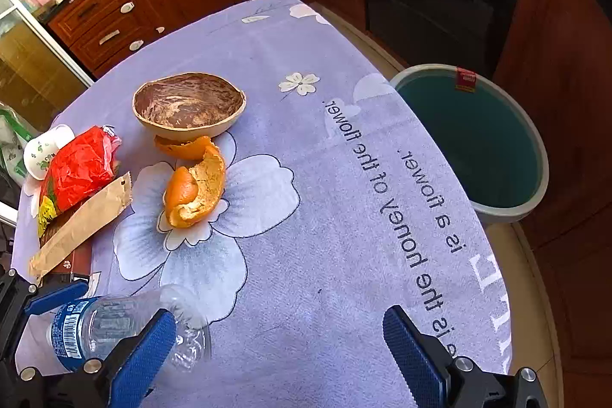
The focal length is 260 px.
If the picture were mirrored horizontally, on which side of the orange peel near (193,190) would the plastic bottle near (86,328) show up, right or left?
right

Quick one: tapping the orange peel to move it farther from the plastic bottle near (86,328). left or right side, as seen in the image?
left

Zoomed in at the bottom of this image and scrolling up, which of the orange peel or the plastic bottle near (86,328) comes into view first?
the plastic bottle

